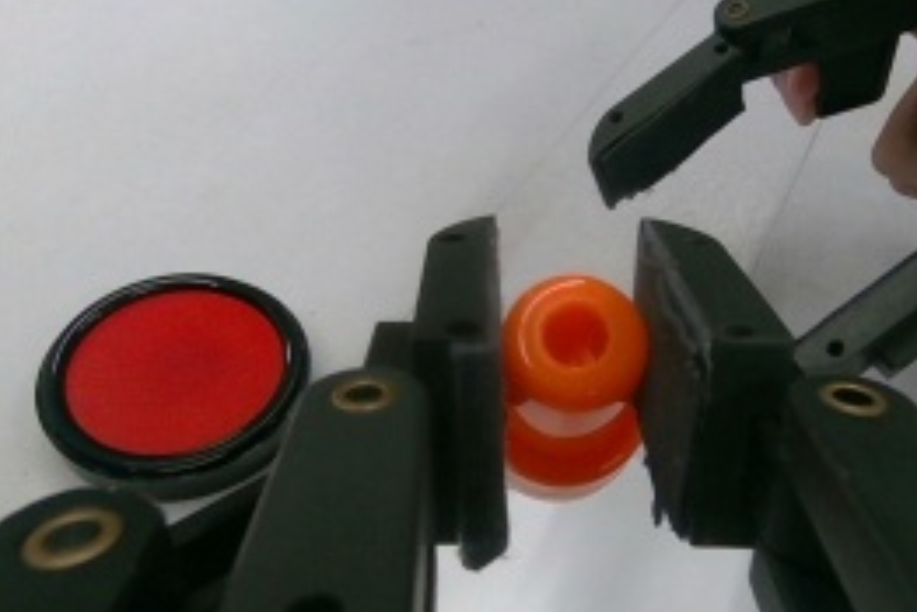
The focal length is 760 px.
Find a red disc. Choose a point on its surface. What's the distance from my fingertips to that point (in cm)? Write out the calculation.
Where the fingertips would meet: at (548, 324), depth ≈ 10.8 cm
Red disc: at (176, 365), depth ≈ 20.3 cm
Ahead = object depth − fingertip depth = 20.3 − 10.8 = 9.5 cm
Right of the fingertips ≈ -9.5 cm
Down from the fingertips ≈ 0.7 cm
Straight-line distance = √(ahead² + right² + down²) = √(9.5² + (-9.5)² + 0.7²) = 13.5 cm
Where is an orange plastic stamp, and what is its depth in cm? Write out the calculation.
Location: (572, 323)
Edge pixels: (575, 278), (575, 498)
Apparent size = 498 − 278 = 220 px
Physical size ≈ 3.3 cm
Distance from the camera = focal length × physical size / apparent size = 760 × 3.3 / 220 = 11.4 cm
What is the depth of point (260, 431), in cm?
19.4
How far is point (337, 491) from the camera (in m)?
0.07
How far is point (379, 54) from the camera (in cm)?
33.2
